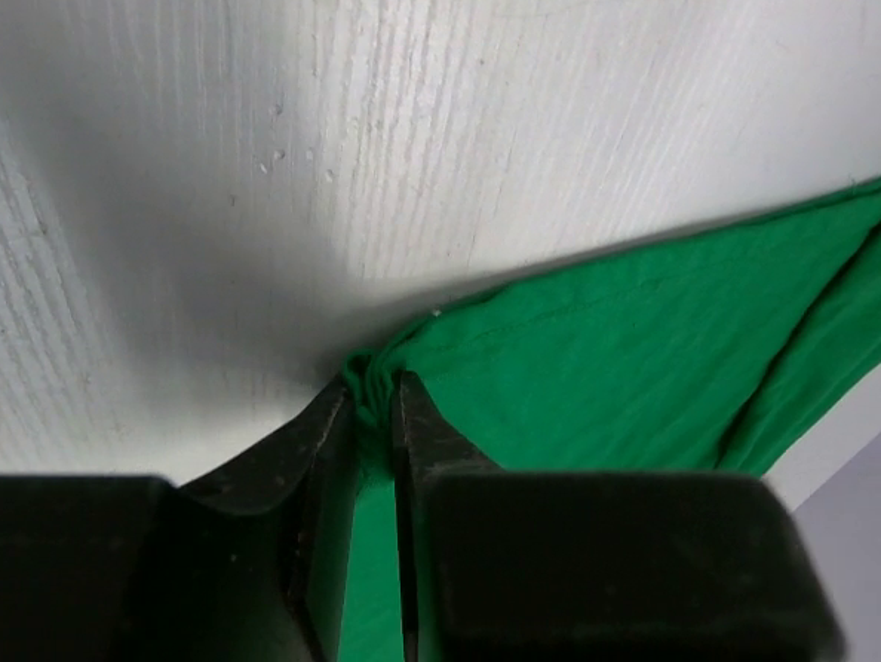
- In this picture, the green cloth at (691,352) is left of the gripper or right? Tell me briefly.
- right
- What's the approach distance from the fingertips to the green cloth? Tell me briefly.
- Around 0.047 meters to go.
